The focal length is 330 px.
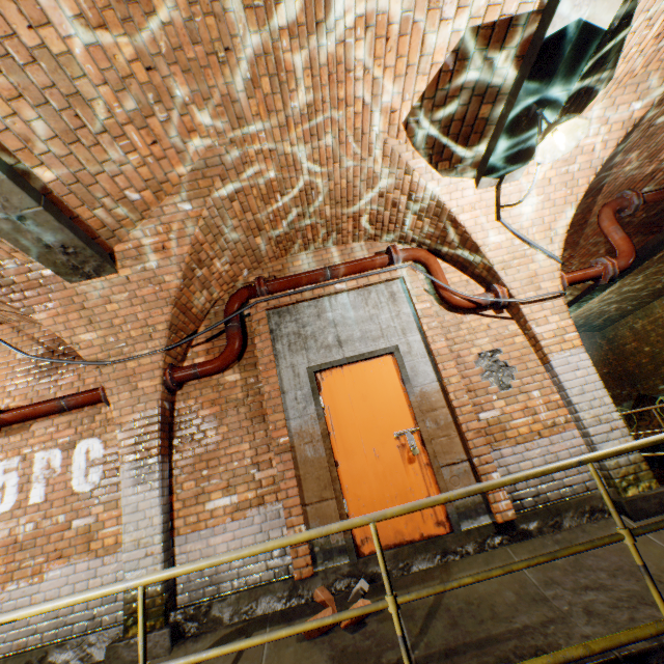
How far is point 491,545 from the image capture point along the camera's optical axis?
3.51 meters

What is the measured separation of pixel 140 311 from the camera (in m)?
4.12

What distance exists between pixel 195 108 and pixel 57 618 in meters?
5.36

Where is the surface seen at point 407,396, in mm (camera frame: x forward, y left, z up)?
(4191, -950, -819)

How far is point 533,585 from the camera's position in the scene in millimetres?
2965

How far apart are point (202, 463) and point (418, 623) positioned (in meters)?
2.78

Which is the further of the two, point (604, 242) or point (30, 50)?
point (604, 242)

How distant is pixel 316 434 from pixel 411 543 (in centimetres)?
154

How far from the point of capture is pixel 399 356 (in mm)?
4348

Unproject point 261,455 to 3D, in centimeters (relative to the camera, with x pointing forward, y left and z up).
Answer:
(407, 86, -152)

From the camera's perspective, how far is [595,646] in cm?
154

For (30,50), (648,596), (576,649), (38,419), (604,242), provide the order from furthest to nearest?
1. (604,242)
2. (38,419)
3. (648,596)
4. (30,50)
5. (576,649)

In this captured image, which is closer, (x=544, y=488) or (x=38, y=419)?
(x=544, y=488)

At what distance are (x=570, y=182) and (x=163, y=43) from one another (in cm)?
467

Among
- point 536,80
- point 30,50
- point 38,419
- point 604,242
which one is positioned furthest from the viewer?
point 604,242

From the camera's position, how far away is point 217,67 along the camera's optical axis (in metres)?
2.73

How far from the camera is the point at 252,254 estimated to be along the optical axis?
4.78 m

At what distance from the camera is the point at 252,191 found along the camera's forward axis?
3.88m

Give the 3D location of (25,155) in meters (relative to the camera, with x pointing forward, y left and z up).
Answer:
(2.70, 2.49, 1.44)

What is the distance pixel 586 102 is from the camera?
3680 mm

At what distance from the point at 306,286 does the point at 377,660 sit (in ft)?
13.0

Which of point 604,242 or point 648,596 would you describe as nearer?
point 648,596

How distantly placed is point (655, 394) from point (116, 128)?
18.2 metres
